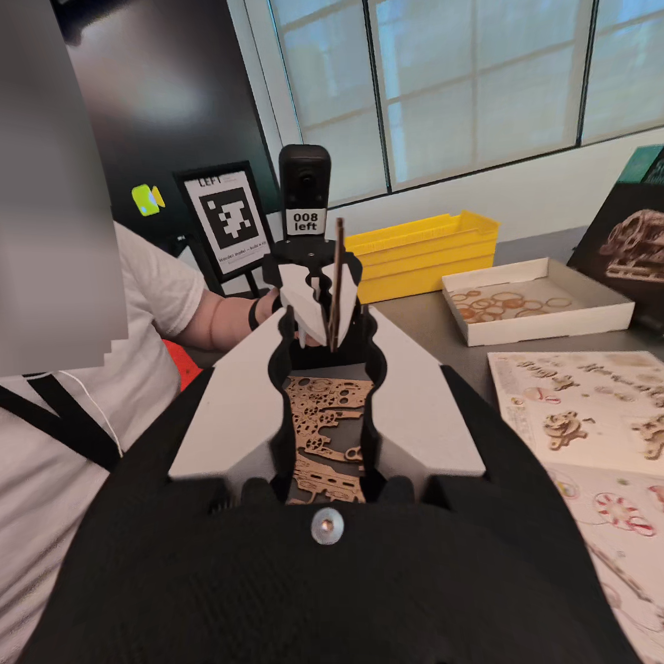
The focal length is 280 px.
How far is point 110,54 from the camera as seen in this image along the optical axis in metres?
1.18

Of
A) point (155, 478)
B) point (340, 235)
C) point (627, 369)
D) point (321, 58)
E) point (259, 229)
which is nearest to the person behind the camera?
point (155, 478)

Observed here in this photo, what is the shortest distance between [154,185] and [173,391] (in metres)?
1.50

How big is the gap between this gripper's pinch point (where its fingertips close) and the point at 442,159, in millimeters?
2919

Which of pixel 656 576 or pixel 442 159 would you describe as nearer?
pixel 656 576

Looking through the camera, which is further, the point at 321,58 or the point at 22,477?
the point at 321,58

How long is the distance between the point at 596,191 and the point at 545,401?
125.16 inches

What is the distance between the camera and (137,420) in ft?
1.00

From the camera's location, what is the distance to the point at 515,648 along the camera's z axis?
0.04 metres

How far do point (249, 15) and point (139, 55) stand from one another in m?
1.56

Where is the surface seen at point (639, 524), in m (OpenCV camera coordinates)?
(0.184, 0.115, 0.166)

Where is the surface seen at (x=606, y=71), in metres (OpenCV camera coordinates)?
(2.018, -1.919, 2.049)

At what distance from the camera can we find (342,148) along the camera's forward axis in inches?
99.25

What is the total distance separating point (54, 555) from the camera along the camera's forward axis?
0.23m

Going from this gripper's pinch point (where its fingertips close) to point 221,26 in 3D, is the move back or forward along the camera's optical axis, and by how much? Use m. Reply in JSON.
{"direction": "forward", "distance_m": 0.943}

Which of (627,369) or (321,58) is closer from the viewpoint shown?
(627,369)

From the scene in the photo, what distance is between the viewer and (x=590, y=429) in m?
0.21

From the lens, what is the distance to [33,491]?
219 millimetres

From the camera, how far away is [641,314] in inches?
11.83

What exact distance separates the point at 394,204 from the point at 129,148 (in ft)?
6.67

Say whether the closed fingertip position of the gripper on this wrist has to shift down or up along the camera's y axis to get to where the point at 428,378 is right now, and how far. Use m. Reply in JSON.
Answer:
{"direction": "down", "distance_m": 0.028}

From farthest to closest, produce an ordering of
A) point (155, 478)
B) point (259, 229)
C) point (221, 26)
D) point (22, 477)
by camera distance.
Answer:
point (221, 26)
point (259, 229)
point (22, 477)
point (155, 478)

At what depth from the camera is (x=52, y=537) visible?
0.737ft

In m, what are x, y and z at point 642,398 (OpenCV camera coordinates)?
(0.245, 0.053, 0.220)

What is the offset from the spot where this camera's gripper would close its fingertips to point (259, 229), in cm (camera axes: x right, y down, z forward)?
(-24.0, -33.2, 78.1)

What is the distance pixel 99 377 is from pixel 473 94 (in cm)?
306.7

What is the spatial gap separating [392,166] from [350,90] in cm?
67.4
